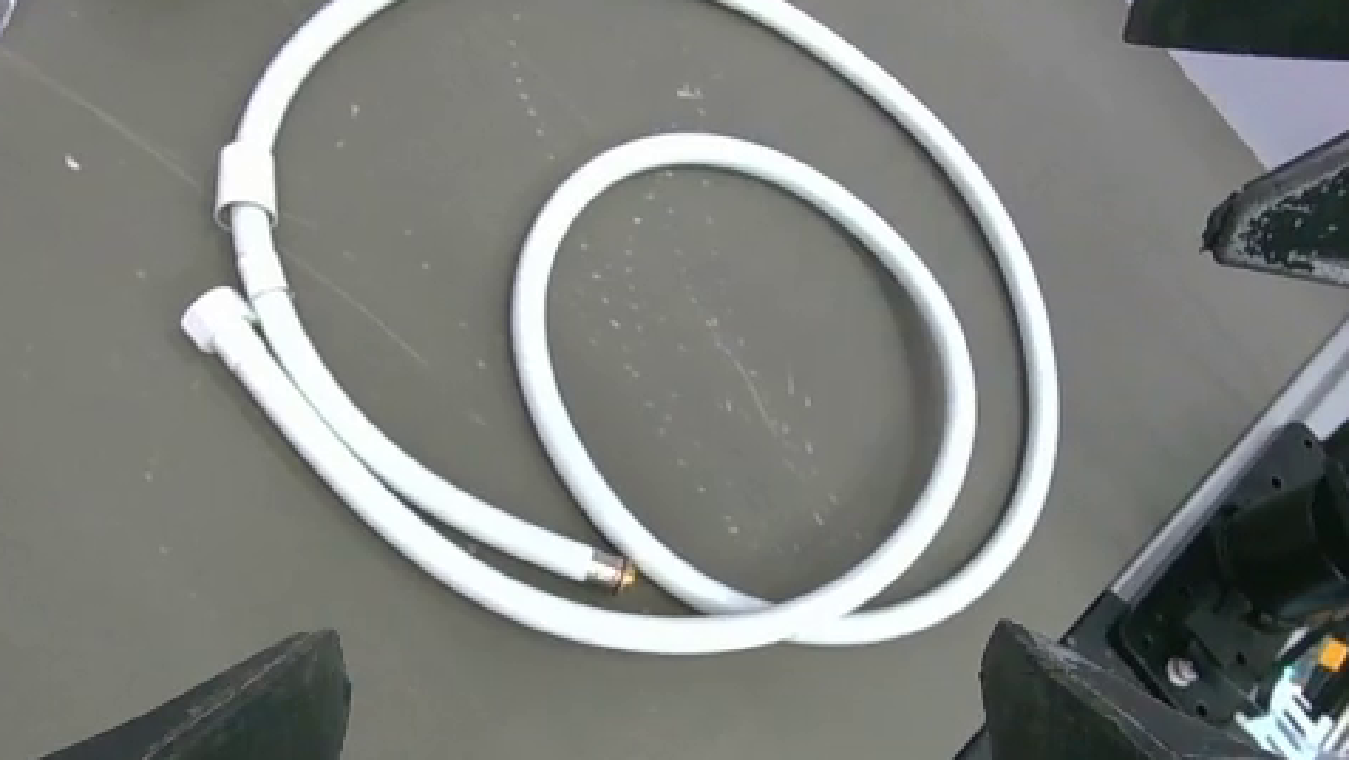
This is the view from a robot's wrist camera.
- the hose @ [384, 483] width (millimeters): 382
- the hose @ [384, 483] z distance from camera (millimeters): 417
